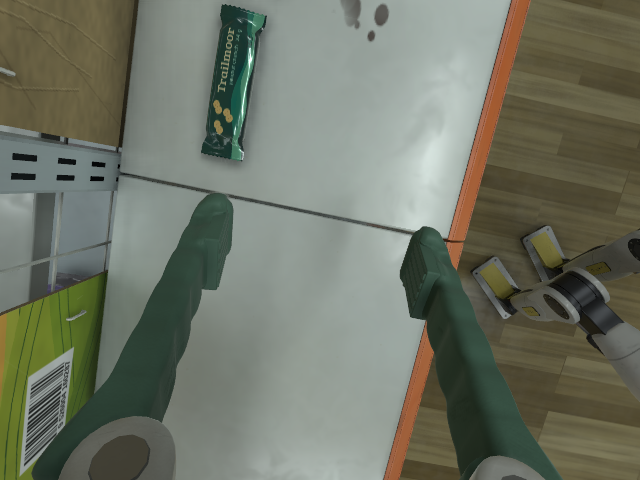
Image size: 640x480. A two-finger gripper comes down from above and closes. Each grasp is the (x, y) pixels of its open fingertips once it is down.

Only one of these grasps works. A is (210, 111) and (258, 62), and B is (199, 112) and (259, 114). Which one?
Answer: B

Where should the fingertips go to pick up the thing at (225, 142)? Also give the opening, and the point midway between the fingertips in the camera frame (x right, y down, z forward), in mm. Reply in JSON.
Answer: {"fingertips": [[200, 80], [267, 94]], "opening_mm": 52, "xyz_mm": [-65, -117, 262]}

